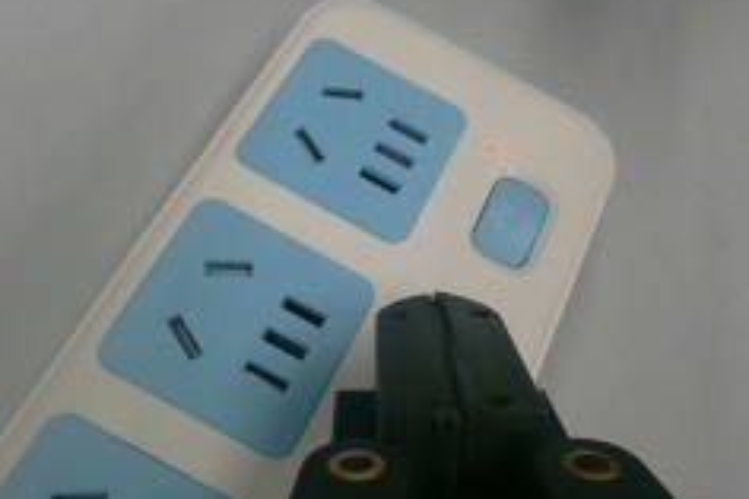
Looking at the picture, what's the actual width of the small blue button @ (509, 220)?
Around 1.1 cm.

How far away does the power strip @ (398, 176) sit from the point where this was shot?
Around 12.6 cm.

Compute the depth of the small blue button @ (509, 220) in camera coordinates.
Around 12.8 cm.

